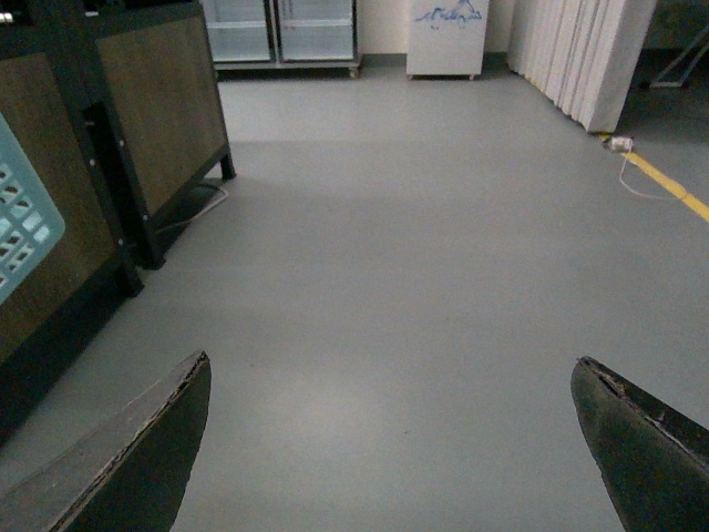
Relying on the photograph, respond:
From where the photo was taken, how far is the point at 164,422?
78 millimetres

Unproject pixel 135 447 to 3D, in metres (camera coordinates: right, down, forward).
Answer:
(-0.035, 0.028, 0.070)

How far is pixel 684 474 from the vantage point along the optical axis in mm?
70

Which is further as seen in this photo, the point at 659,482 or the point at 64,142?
the point at 64,142

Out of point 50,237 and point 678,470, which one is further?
point 50,237

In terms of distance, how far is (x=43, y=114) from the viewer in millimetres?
815

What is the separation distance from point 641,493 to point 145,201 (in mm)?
1235

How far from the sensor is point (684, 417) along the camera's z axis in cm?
7.8

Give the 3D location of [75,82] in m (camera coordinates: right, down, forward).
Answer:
(-0.569, -0.385, 0.891)

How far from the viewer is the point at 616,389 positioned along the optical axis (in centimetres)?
8.5

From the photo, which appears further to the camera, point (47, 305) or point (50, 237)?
point (47, 305)

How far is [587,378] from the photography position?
9.4cm

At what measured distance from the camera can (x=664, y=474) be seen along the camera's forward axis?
74mm

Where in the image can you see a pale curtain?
(576, 55)

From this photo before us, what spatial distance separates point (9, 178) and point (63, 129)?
1.682ft

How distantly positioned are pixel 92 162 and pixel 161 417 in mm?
1042

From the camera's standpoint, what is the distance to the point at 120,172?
1032 millimetres
